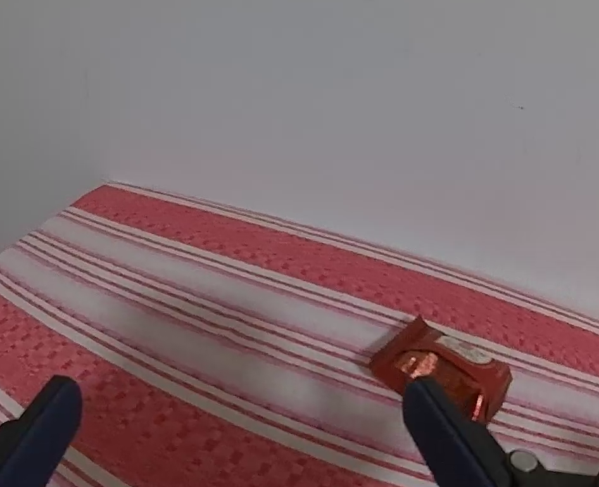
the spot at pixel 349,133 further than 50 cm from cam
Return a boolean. False
